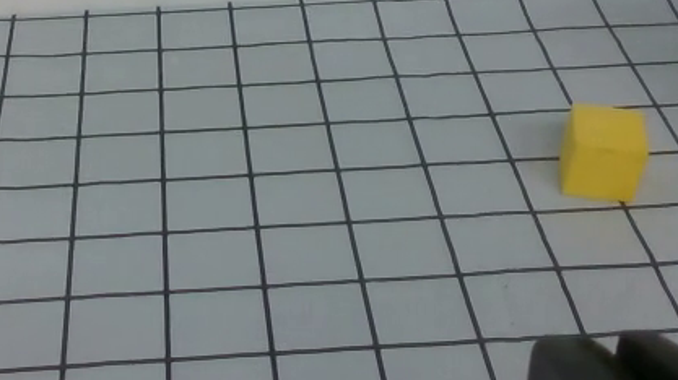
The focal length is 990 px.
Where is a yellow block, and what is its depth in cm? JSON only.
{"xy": [604, 158], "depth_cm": 57.6}
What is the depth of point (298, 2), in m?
0.775
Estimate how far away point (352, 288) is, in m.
0.545
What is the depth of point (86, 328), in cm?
52.6
